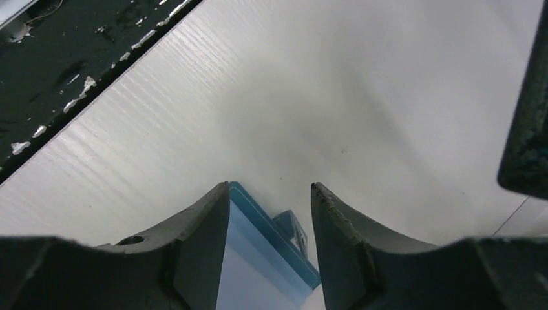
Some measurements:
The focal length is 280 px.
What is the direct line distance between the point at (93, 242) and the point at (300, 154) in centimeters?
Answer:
14.2
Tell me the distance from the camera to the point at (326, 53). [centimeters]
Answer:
20.6
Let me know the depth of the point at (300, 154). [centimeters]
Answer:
20.4
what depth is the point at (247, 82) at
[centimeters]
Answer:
18.8
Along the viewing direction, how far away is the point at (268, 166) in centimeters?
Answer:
19.6
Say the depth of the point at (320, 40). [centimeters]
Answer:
20.3
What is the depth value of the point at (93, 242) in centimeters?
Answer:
16.4
